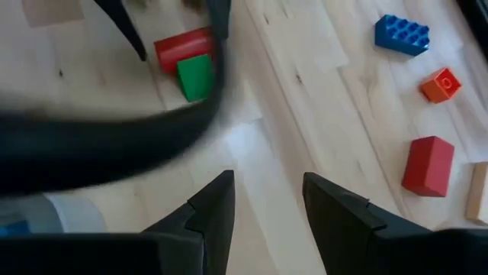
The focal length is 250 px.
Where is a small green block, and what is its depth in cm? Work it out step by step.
Position in the image: (195, 69)
Edge pixels: (192, 57), (202, 99)
Span in pixels = sqrt((202 - 192)^2 + (99 - 57)^2) = 43 px
Physical span: about 4.0 cm
Depth = focal length * physical span / span in pixels = 250 * 4.0 / 43 = 23.3 cm
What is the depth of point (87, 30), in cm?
23.4
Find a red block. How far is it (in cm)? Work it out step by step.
Position in the image: (428, 171)
Edge pixels: (423, 196), (433, 136)
Span in pixels = sqrt((433 - 423)^2 + (196 - 136)^2) = 61 px
Physical span: about 6.7 cm
Depth = focal length * physical span / span in pixels = 250 * 6.7 / 61 = 27.5 cm
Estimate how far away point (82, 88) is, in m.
0.224
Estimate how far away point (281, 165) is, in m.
0.255
